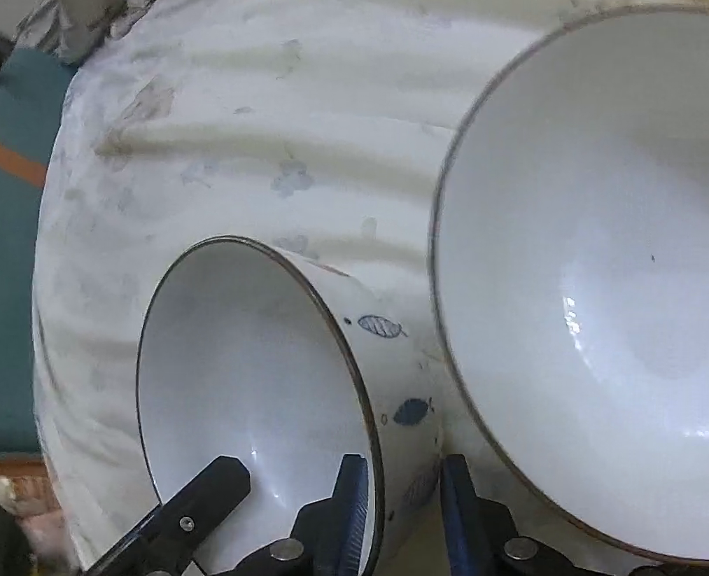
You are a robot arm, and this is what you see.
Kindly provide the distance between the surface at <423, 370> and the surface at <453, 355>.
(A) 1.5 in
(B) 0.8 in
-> (A)
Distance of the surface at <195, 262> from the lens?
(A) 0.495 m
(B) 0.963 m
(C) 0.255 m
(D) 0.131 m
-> (D)
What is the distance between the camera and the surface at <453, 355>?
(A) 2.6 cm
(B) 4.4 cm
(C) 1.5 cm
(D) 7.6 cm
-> (D)
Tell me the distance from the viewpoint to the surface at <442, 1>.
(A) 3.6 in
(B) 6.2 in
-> (B)
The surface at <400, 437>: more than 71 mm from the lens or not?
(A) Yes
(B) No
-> (A)
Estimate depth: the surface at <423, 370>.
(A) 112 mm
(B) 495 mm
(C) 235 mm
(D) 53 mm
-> (A)
